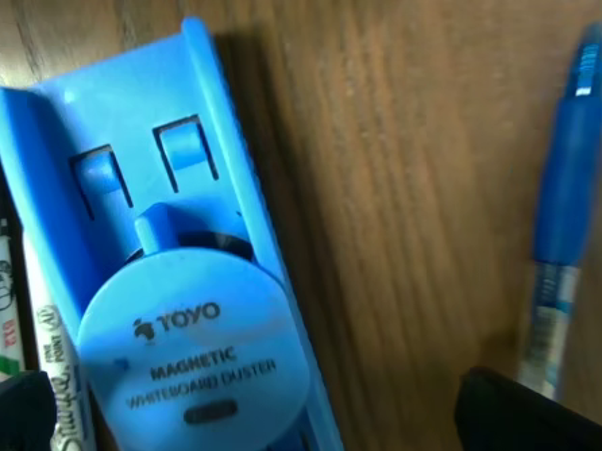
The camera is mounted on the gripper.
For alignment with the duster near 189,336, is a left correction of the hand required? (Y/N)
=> Y.
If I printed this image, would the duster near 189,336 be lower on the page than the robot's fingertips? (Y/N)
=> N.
